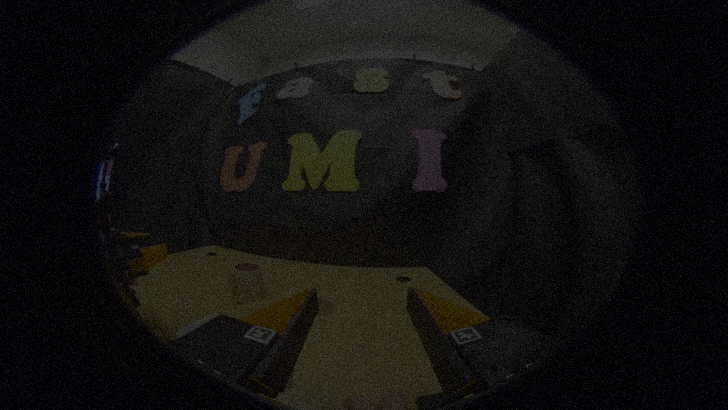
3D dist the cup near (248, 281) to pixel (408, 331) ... 395mm
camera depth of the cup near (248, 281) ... 344mm
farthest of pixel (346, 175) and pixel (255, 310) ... pixel (346, 175)
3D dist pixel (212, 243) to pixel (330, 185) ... 842mm
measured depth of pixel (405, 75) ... 762mm
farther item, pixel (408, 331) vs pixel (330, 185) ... pixel (330, 185)
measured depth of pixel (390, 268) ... 729mm
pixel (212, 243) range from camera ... 781mm
